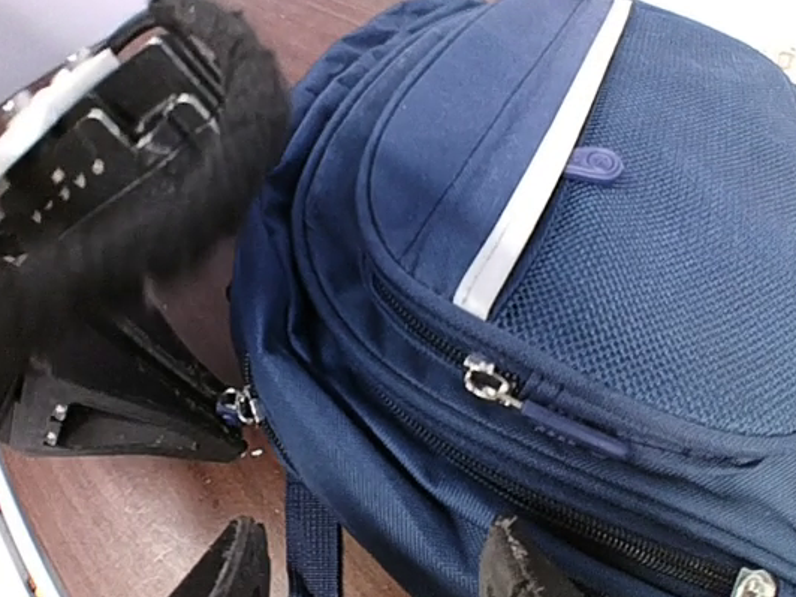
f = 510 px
**Give the distance from the end effector fingertips to the strap at (316,545). No need to be exact.**
12 centimeters.

**From where the fingers are now, what move reaches the bag at (531,291)? Give all three directions. No need to be exact.**
4 centimeters to the right; 3 centimeters up; 5 centimeters forward.

